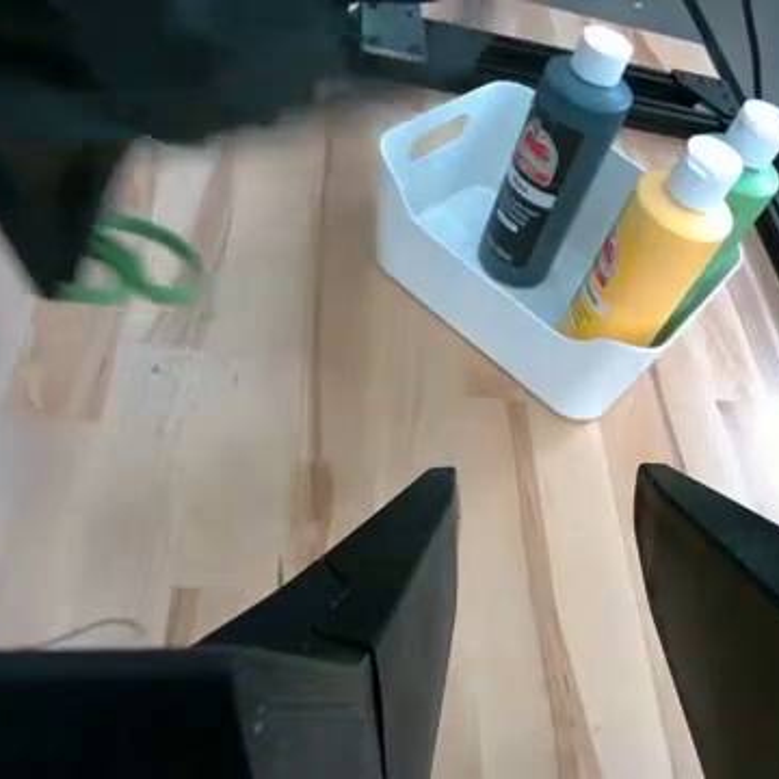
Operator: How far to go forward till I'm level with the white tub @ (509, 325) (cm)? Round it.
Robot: 28 cm
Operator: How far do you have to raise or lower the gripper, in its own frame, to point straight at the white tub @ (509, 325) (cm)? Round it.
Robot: 5 cm down
